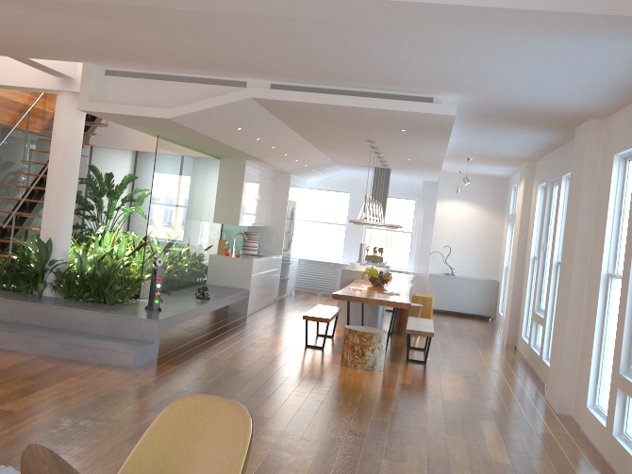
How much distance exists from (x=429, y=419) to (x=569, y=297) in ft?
6.25

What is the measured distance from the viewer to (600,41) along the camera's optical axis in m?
4.83

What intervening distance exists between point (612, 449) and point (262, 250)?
9291 millimetres

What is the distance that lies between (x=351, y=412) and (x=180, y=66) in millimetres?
3271

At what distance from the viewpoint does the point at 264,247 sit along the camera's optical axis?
48.7 feet

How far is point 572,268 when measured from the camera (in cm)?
782

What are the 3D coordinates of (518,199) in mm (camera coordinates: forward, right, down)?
(13028, 3107, -586)

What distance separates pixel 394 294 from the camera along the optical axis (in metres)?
10.2

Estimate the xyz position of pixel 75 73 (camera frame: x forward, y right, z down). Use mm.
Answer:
(8736, -2555, -1737)

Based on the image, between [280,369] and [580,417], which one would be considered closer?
[580,417]

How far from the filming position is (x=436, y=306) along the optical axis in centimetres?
1607

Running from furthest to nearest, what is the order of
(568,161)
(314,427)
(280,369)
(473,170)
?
1. (473,170)
2. (568,161)
3. (280,369)
4. (314,427)

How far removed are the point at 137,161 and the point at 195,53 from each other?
6986 millimetres

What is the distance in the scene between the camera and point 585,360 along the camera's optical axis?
7429mm

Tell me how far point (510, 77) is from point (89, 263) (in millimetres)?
5106

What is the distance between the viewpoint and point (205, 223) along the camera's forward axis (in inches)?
472

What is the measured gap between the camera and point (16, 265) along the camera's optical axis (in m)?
9.01

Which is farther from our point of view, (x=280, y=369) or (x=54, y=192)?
(x=54, y=192)

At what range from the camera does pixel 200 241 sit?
1185cm

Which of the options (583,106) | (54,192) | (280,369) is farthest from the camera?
(54,192)

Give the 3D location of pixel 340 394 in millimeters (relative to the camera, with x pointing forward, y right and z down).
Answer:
(7455, 208, 1386)

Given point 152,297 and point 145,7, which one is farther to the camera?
point 152,297

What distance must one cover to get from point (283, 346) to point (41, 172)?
159 inches
